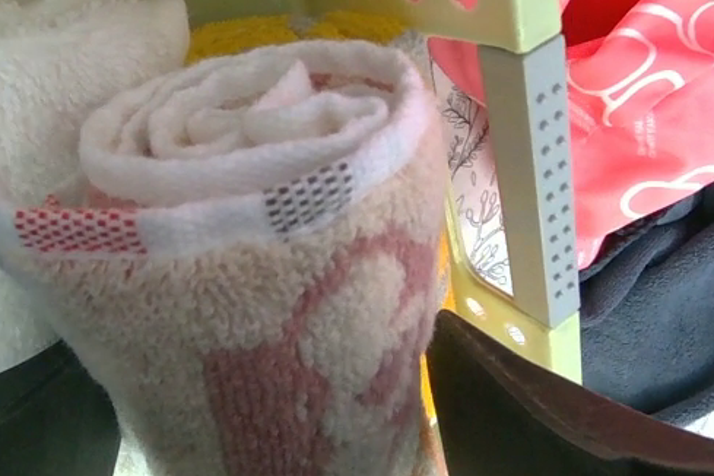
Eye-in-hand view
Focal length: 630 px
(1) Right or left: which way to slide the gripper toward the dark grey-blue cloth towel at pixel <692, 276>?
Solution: right
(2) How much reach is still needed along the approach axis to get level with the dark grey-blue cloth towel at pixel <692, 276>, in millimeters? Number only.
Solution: 81
